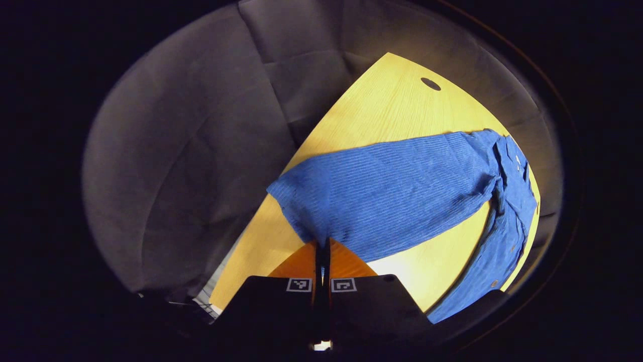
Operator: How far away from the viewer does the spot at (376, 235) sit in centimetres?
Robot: 17.8
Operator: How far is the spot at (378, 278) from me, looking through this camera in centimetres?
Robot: 7.0
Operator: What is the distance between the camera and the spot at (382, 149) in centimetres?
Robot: 21.5
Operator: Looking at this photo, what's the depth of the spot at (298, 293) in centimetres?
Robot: 6.1
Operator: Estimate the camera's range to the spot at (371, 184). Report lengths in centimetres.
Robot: 19.9
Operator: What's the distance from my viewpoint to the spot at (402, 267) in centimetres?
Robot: 17.0
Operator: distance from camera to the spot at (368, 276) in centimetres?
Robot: 8.0
